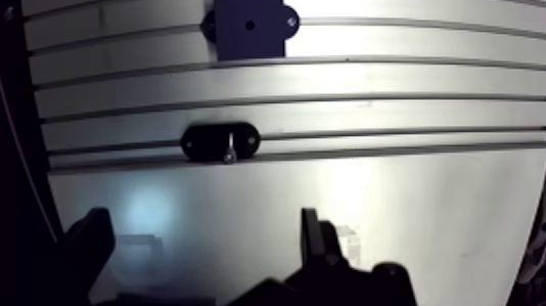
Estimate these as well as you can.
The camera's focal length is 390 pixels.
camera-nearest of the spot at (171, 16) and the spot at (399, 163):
spot at (171, 16)
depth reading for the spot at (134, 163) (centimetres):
52.5
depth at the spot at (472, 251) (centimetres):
59.0
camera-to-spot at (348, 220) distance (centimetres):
55.8
